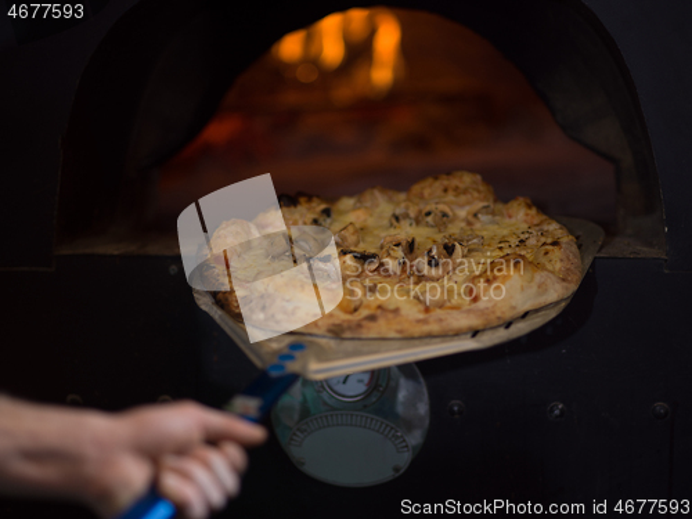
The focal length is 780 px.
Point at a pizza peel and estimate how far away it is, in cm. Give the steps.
Pixel: (392, 348)
Edge pixels: (251, 359), (583, 276)
Size in the image = sqrt((583 - 251)**2 + (359 - 276)**2) = 342 px
Real size ~ 25.6 cm
Depth = focal length * real size / size in the image = 780 * 25.6 / 342 = 58.4 cm
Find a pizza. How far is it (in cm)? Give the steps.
Pixel: (399, 260)
Edge pixels: (213, 269), (579, 255)
Size in the image = sqrt((579 - 213)**2 + (269 - 255)**2) = 366 px
Real size ~ 32.5 cm
Depth = focal length * real size / size in the image = 780 * 32.5 / 366 = 69.3 cm
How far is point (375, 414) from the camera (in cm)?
72.3
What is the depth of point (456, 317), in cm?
61.5
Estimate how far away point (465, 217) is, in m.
0.837
